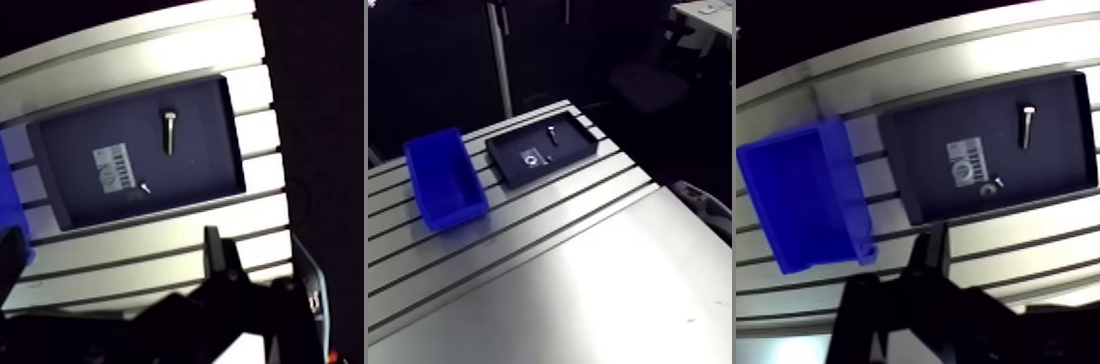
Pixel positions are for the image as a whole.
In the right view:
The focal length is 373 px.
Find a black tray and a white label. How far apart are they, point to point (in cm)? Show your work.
Black tray: pixel (1060, 164), depth ≈ 40.2 cm
White label: pixel (967, 155), depth ≈ 39.4 cm
Gap in the image plane ≈ 10.3 cm
Depth gap = 40.2 - 39.4 = 0.8 cm
Distance = √(gap in the image plane² + depth gap²) = √(10.3² + 0.8²) = 10.3 cm
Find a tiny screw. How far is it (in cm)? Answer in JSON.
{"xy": [997, 181], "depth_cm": 40.2}
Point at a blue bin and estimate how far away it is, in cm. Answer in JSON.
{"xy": [804, 207], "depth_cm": 41.5}
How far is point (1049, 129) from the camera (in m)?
0.387
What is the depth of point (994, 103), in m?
0.376
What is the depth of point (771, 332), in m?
0.489
